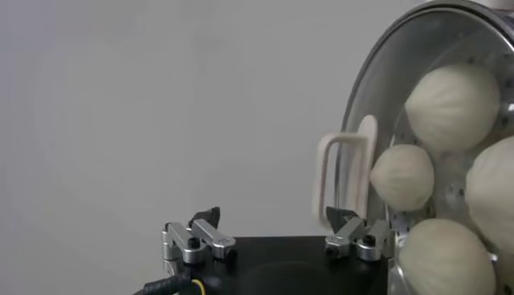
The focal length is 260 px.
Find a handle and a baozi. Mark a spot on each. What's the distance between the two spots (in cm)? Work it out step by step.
Handle: at (361, 139), depth: about 23.4 cm
Baozi: at (452, 104), depth: about 21.7 cm
Offset in the image plane: about 7.5 cm
Depth offset = 23.4 - 21.7 = 1.7 cm
Total distance = sqrt(offset in the image plane^2 + depth offset^2) = sqrt(7.5^2 + 1.7^2) = 7.7 cm
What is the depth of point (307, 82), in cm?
51.2
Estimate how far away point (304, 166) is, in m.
0.53
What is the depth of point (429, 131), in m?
0.24
